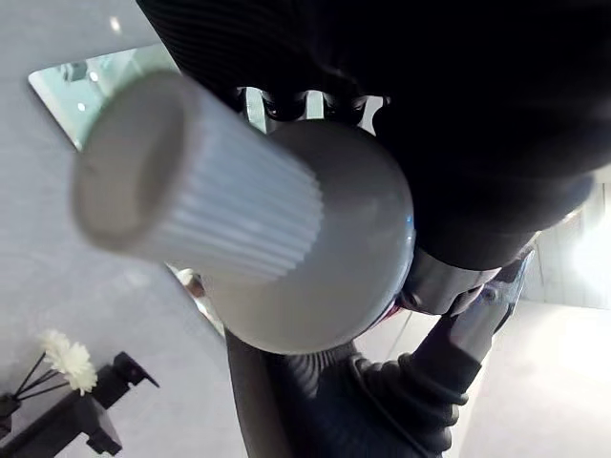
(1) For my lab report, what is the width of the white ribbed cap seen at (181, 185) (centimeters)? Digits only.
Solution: 3.2
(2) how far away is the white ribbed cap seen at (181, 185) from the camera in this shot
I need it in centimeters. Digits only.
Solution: 4.8
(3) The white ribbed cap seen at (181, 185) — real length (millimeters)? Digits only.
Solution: 51
